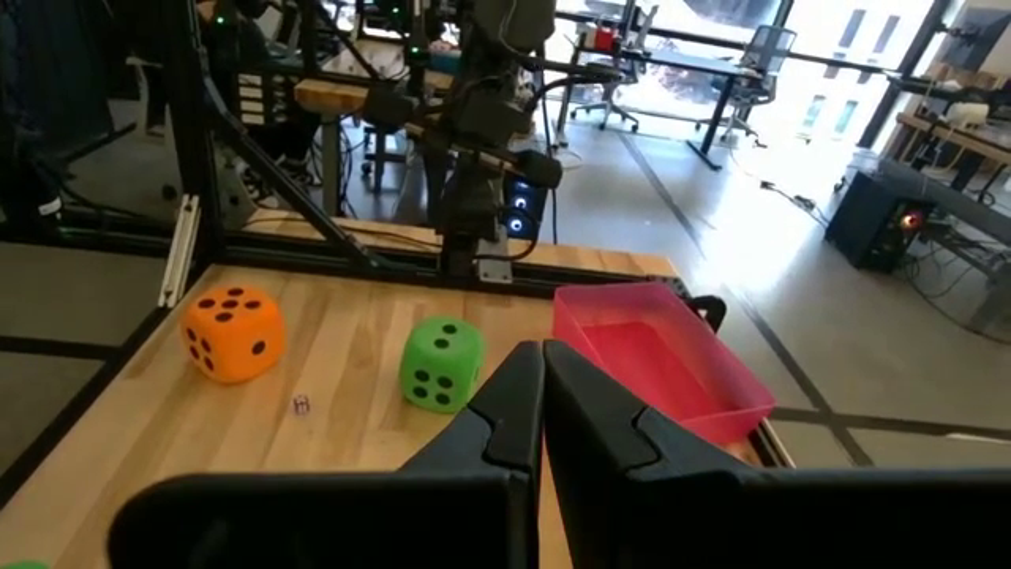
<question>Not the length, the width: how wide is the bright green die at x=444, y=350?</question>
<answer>roughly 80 millimeters</answer>
